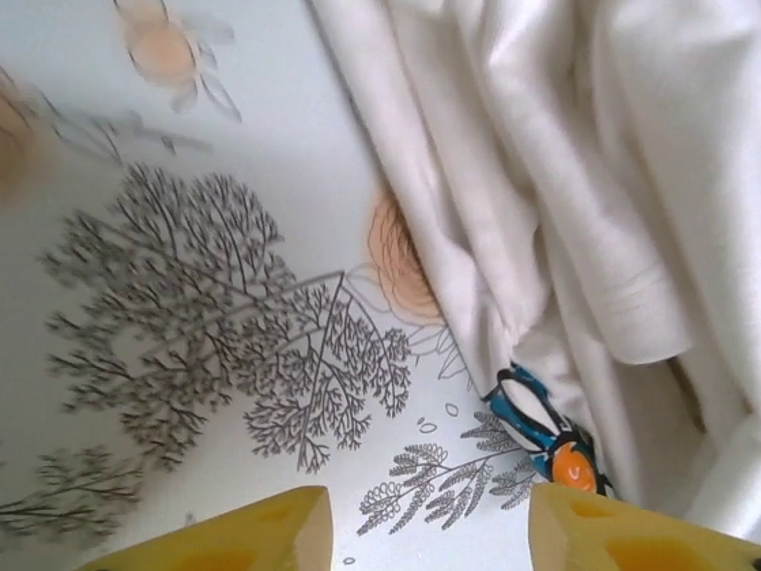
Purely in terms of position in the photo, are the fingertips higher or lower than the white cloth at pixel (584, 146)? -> Lower
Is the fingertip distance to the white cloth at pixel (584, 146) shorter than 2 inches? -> No
